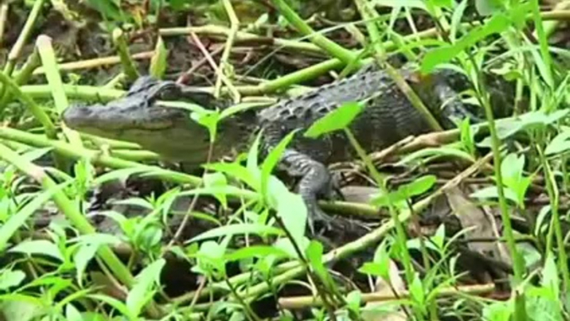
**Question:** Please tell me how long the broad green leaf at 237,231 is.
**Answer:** Measured along its longest side, the broad green leaf at 237,231 is about 0.4 ft.

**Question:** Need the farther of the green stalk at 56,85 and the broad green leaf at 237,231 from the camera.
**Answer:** From the camera's viewpoint, the farther of the green stalk at 56,85 and the broad green leaf at 237,231 is the green stalk.

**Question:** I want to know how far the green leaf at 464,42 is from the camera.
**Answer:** Along the camera's viewing axis, the green leaf at 464,42 is 7.2 ft out.

